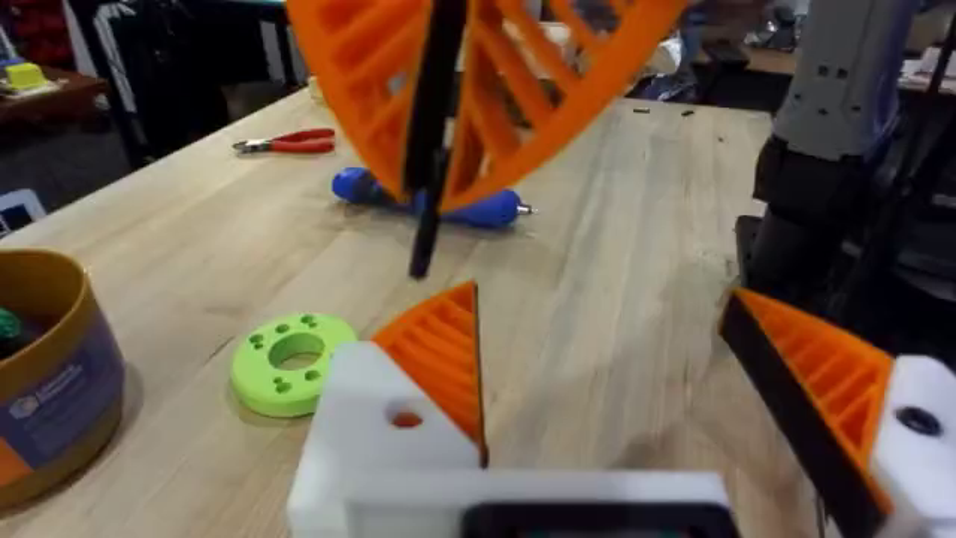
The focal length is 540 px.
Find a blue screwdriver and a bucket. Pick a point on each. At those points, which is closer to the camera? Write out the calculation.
Blue screwdriver: pixel (360, 189), depth ≈ 58.4 cm
Bucket: pixel (60, 372), depth ≈ 28.8 cm
Compare the depths: 28.8 < 58.4
Answer: bucket
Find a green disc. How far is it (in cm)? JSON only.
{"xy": [293, 359], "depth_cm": 39.9}
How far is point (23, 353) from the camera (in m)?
0.268
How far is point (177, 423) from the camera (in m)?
0.355
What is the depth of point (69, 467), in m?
0.313
